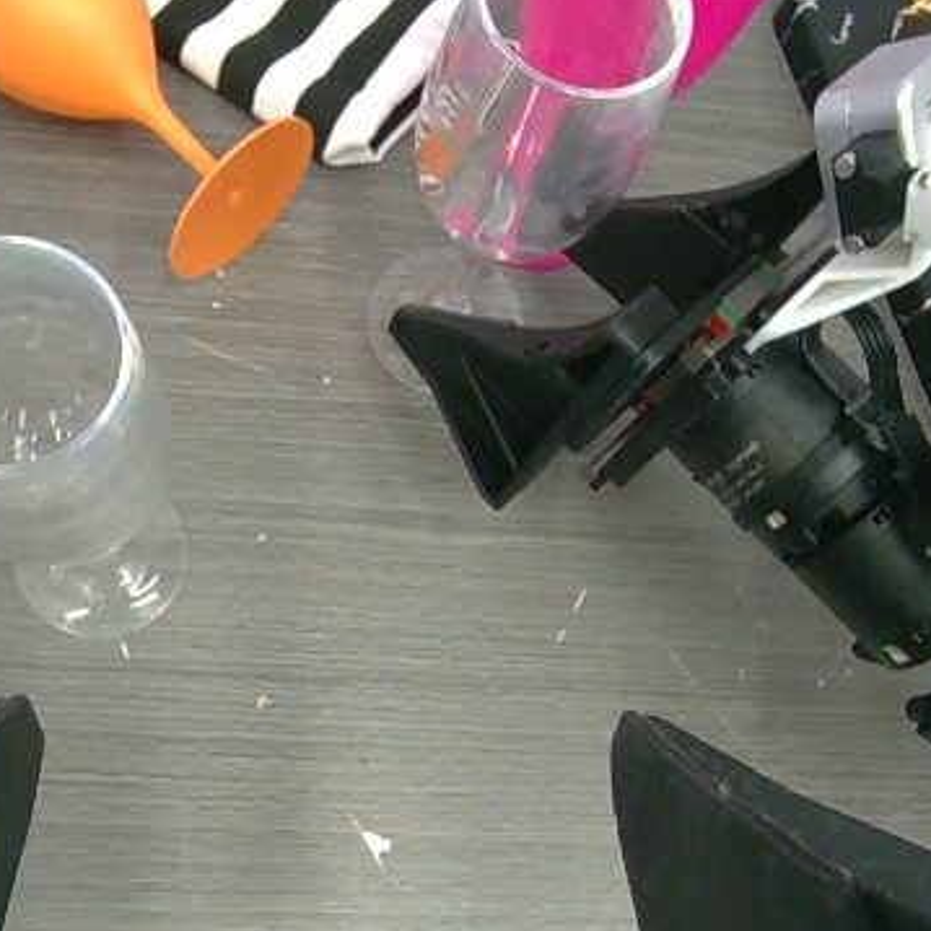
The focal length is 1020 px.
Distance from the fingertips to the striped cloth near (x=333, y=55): 0.385 metres.
